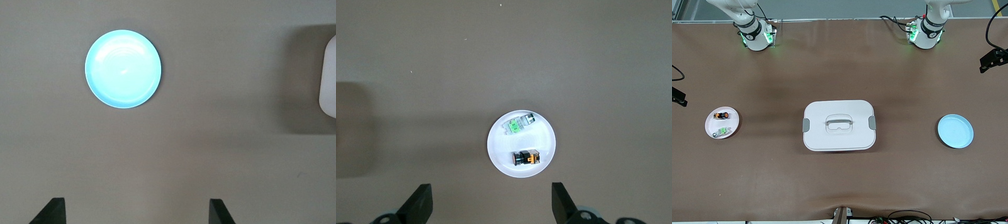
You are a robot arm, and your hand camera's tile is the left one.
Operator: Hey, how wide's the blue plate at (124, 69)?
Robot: Side to side, the width of the blue plate at (124, 69) is about 7.3in.
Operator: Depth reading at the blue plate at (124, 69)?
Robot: The image puts the blue plate at (124, 69) at a depth of 23.5in.
